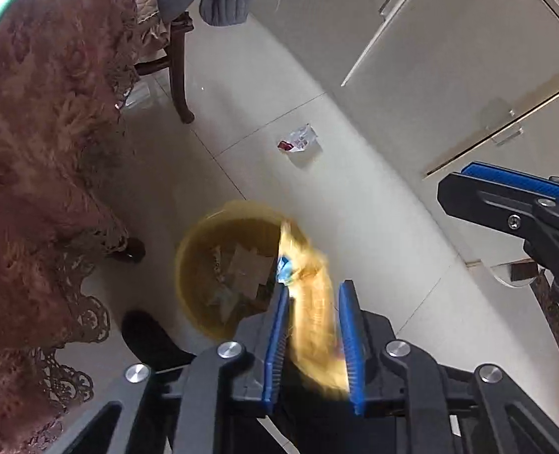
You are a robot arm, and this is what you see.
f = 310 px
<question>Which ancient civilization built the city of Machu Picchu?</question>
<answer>The Inca</answer>
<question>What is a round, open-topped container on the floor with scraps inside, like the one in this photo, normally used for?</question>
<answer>It is normally used for collecting rubbish.</answer>
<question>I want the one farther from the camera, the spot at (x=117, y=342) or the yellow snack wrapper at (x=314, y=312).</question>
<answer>spot at (x=117, y=342)</answer>
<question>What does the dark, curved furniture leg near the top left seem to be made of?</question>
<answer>Dark wood</answer>
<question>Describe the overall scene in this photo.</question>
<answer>The view looks down on a pale tiled floor, with a black and blue gripper holding a blurry yellowish item above a round container with scraps in it. A reddish-brown, lace-edged cover hangs along the left side, and pale panels with handles are at the upper right. A small crumpled wrapper lies on the floor, and a dark curved furniture leg stands near the top left.</answer>
